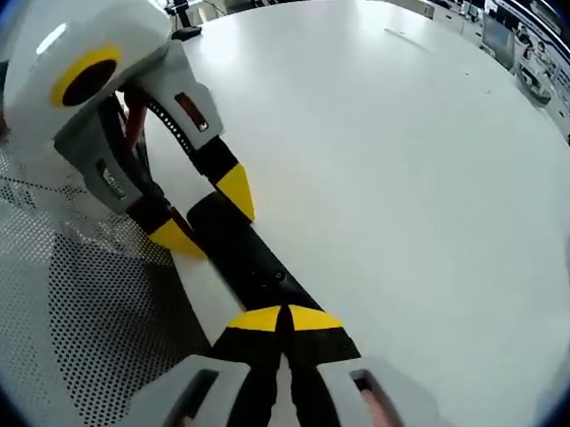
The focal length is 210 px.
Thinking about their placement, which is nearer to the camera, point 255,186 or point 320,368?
point 320,368

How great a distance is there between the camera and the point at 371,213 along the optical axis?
6.40 inches

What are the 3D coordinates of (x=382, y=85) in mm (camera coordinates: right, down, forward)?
(134, -175, 233)

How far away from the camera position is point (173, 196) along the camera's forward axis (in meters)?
0.184

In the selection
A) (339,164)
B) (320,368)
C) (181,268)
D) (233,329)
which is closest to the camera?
(320,368)

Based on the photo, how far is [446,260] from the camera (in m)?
0.139

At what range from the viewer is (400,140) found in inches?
7.51

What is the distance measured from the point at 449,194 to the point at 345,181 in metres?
0.109

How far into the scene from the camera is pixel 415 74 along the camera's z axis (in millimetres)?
250

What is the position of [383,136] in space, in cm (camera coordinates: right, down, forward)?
(10.2, -7.9, 19.4)

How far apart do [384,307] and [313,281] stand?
5.7 cm

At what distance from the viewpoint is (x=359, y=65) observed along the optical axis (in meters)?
0.259

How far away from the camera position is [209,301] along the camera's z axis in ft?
0.478

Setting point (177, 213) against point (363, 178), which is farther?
point (363, 178)

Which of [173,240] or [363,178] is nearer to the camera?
[173,240]

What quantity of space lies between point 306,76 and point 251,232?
0.744 feet

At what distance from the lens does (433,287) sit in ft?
0.433

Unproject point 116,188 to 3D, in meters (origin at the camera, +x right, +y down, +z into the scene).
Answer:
(-0.108, -0.016, 0.106)

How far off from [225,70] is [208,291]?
1.052 ft

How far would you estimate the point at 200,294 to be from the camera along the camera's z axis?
0.148 metres

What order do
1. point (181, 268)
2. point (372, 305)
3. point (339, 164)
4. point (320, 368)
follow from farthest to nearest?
point (339, 164), point (181, 268), point (372, 305), point (320, 368)

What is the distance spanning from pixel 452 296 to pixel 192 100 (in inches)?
9.10

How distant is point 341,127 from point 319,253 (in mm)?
132
